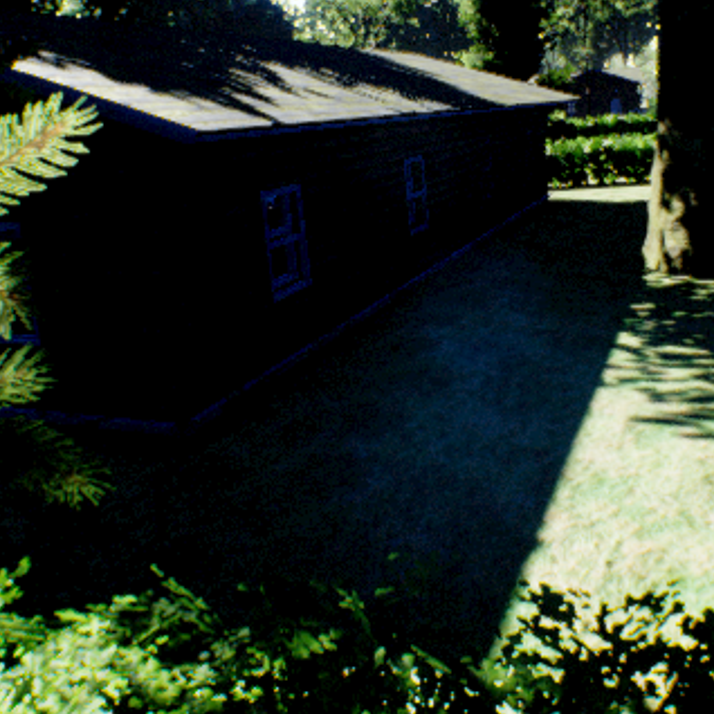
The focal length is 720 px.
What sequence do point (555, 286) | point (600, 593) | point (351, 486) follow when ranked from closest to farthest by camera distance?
point (600, 593)
point (351, 486)
point (555, 286)

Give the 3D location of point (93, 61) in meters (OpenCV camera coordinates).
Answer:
(-3.38, -3.82, 9.14)

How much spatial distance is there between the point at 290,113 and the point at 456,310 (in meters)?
5.41

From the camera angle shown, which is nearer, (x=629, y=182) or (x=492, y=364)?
(x=492, y=364)

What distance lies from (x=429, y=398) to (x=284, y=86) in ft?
17.5

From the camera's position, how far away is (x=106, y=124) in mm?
8162

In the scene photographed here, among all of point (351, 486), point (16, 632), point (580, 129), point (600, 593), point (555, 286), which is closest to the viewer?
point (16, 632)

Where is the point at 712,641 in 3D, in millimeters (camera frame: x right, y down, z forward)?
(1224, 950, 2547)

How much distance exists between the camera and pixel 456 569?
604cm

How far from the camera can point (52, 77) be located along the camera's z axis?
7687mm

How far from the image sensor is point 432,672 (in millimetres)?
2614

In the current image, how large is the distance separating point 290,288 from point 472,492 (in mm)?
4987

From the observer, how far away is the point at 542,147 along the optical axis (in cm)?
2465

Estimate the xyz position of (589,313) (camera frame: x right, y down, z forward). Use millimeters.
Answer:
(3938, -751, 11843)

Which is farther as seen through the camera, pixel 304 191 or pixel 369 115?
pixel 304 191

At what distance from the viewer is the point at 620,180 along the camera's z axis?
1130 inches

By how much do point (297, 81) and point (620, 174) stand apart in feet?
65.5

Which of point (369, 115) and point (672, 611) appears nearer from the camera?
point (672, 611)

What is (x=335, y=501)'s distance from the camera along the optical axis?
729 centimetres

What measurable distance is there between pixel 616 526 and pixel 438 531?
151 centimetres

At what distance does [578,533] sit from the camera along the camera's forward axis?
6.22 m

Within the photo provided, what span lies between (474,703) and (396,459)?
5440 millimetres

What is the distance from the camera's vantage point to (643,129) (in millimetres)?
49132
